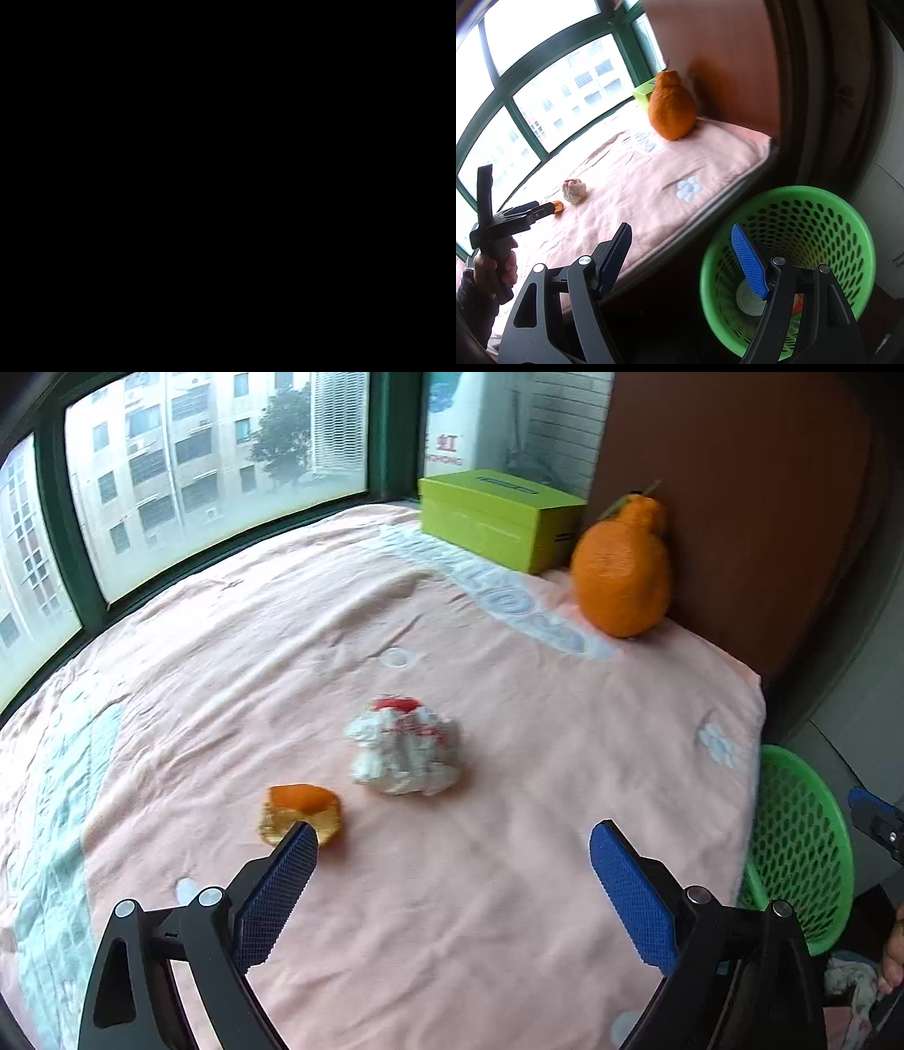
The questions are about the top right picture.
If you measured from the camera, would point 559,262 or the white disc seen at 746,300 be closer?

Point 559,262 is nearer.

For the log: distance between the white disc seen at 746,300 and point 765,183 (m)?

About 0.236 meters apart.

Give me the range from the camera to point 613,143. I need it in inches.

Maybe 18.7 inches.

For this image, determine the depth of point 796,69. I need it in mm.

It's roughly 163 millimeters from the lens.

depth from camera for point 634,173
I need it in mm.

The depth is 331 millimeters.

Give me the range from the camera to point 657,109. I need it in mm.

Approximately 314 millimeters.

